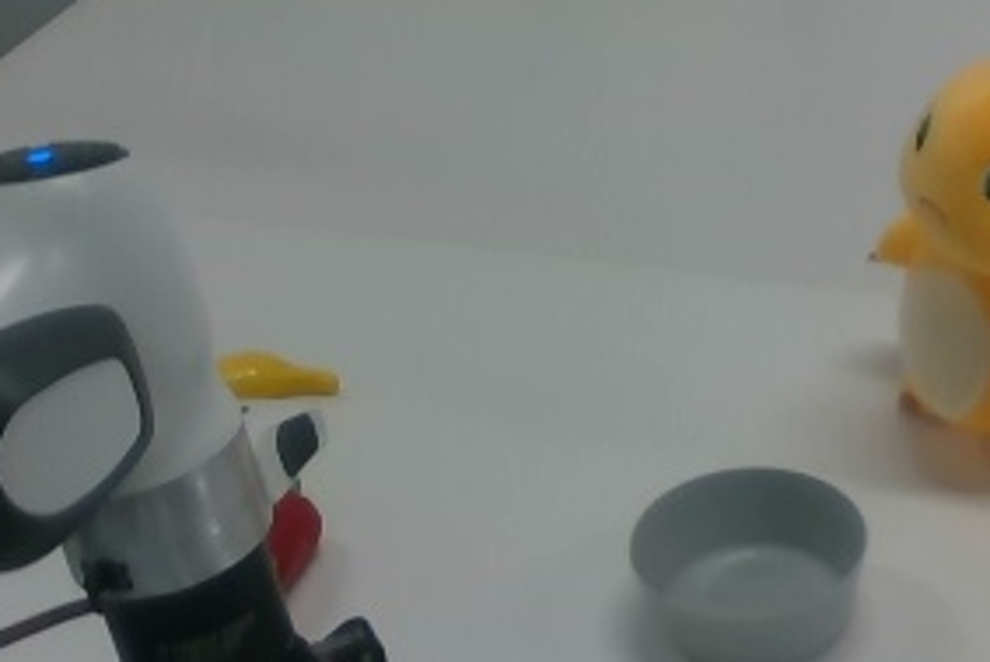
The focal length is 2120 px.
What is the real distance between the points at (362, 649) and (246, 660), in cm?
6.2
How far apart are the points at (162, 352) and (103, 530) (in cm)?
7.8
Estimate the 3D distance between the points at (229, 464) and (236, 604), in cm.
6.1
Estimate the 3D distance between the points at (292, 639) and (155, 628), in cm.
7.1
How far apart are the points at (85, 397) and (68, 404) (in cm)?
0.8
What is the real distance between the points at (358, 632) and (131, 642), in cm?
10.8
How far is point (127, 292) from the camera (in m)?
0.796
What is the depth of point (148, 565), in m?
0.836
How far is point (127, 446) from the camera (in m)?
0.778
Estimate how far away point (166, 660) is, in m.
0.862
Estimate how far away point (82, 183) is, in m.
0.782
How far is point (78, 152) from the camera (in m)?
0.792
